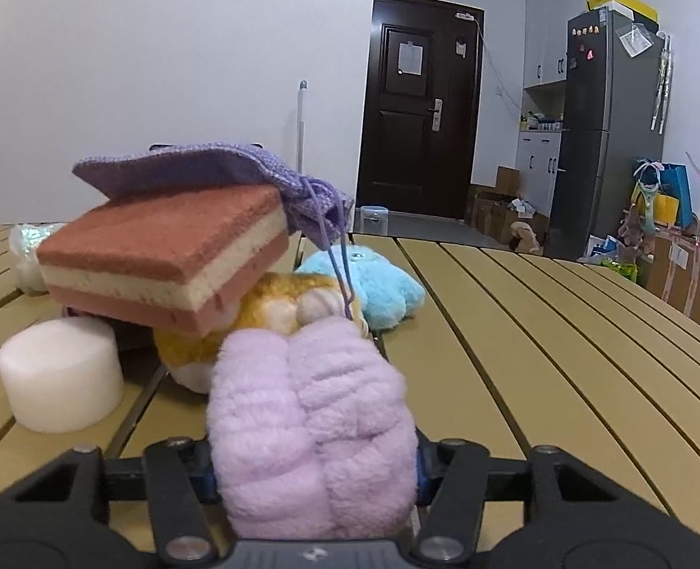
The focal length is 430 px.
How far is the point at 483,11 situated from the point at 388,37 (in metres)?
1.00

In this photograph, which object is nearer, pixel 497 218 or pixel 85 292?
pixel 85 292

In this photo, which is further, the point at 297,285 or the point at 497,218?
the point at 497,218

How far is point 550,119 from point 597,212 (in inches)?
59.12

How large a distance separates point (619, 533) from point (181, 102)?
1.81 metres

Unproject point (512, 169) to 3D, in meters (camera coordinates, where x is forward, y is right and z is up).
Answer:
(3.821, 1.553, 1.110)

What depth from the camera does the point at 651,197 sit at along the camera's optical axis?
187.6cm

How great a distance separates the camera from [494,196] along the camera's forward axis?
379.9cm

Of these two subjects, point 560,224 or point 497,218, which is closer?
point 560,224

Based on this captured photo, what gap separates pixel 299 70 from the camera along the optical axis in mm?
1529

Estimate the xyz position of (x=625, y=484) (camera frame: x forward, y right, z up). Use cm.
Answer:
(14.9, 12.6, -8.5)

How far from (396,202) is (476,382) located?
3830 mm

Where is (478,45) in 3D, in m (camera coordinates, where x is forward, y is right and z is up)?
(3.518, 1.247, 2.286)

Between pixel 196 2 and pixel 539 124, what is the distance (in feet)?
10.18

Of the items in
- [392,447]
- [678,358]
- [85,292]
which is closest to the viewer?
[392,447]

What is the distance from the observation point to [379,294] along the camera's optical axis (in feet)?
0.89

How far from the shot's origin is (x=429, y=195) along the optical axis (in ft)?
12.93

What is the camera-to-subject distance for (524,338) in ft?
0.96

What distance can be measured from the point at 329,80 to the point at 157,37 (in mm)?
738

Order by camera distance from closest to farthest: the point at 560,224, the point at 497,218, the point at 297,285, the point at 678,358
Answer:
the point at 297,285, the point at 678,358, the point at 560,224, the point at 497,218

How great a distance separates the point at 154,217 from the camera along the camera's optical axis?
0.506ft

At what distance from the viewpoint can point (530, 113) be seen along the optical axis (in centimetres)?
364.5

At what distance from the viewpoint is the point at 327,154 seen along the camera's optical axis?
1.64 metres
